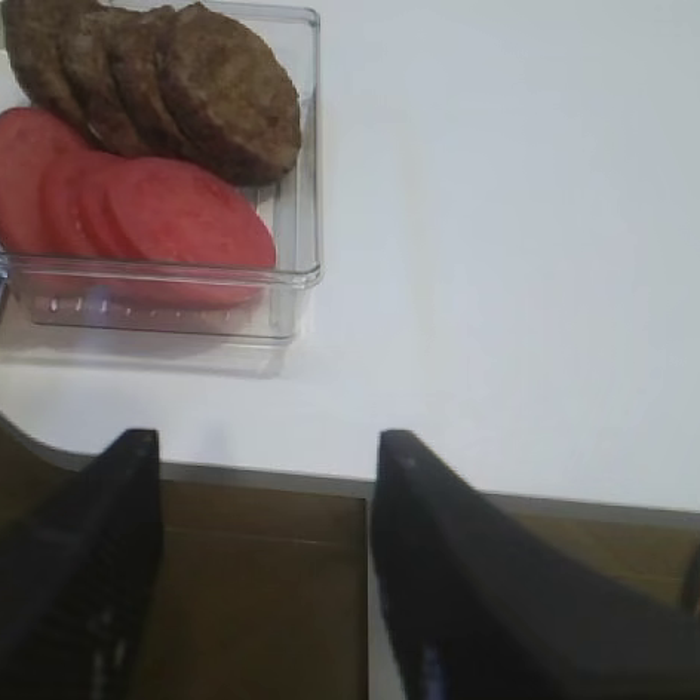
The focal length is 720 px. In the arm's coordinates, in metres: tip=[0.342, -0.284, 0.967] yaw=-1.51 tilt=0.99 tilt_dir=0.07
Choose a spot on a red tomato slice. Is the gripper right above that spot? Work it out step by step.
Red tomato slice: at (22, 140)
Going straight down, the gripper lands at: (267, 666)
Offset right in the image ≈ -0.105 m
Offset up in the image ≈ 0.190 m
Image right, in the arm's axes = (cos(yaw), sin(yaw)) = (cos(-1.51), sin(-1.51)) = (0.061, -0.998)
Image up, in the arm's axes = (-sin(yaw), cos(yaw)) = (0.998, 0.061)
Move = offset right × image right + offset up × image up = -0.105 × (0.061, -0.998) + 0.190 × (0.998, 0.061) = (0.183, 0.116) m
Goal = tip + move = (0.342, -0.284) + (0.183, 0.116) = (0.525, -0.168) m
Length of the move = √(0.183² + 0.116²) = 0.217 m
Lined up (within 0.02 m)? 0.217 ≥ 0.02, so no
